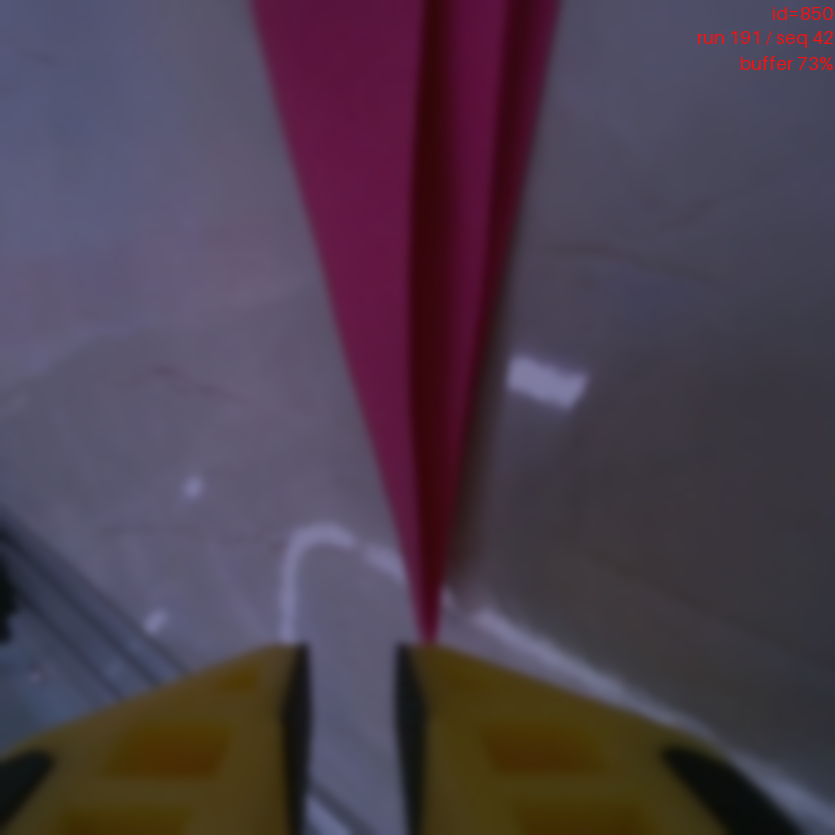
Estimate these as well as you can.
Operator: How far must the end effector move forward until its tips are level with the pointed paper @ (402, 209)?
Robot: ~0.9 inches
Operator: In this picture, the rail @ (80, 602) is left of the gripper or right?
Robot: Left
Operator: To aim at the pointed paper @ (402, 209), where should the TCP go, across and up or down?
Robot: Right 0.2 inches and up 2.3 inches
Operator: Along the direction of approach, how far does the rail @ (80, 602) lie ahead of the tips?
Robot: ~4.8 inches
